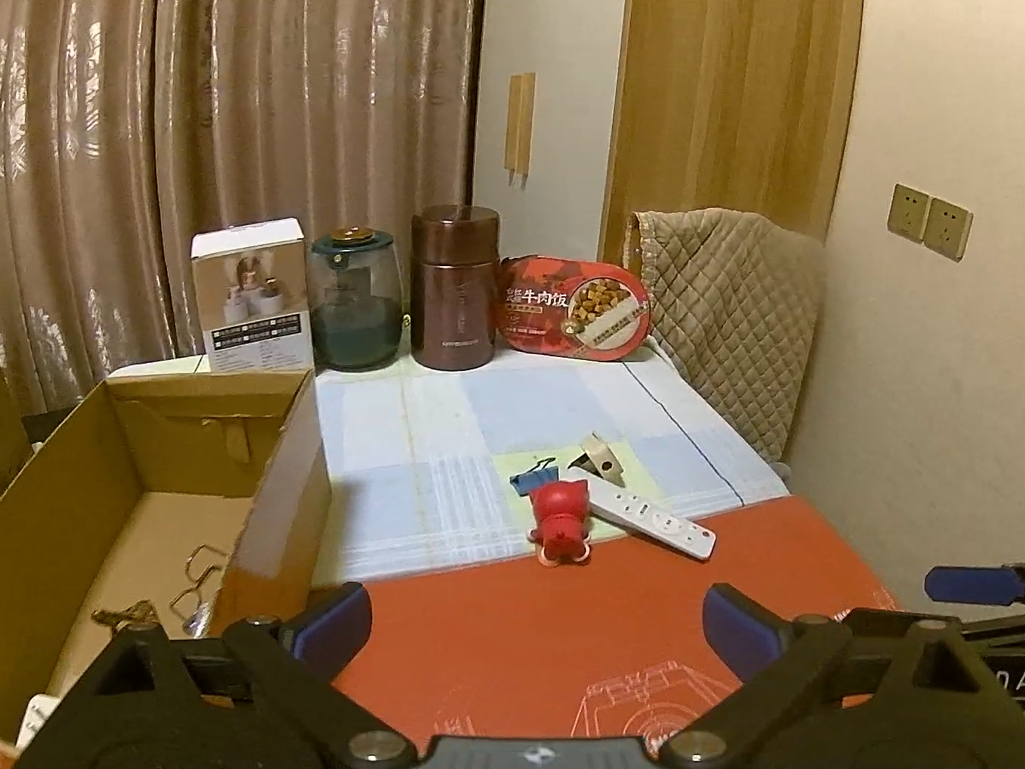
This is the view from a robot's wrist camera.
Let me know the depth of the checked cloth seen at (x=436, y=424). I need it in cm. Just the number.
58.1
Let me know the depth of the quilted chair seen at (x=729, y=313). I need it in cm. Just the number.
85.2
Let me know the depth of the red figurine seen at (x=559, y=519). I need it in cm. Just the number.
43.2
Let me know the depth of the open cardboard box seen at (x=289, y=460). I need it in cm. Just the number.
33.7
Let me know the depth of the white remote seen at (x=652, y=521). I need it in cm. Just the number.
45.9
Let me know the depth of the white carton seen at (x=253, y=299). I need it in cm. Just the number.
53.9
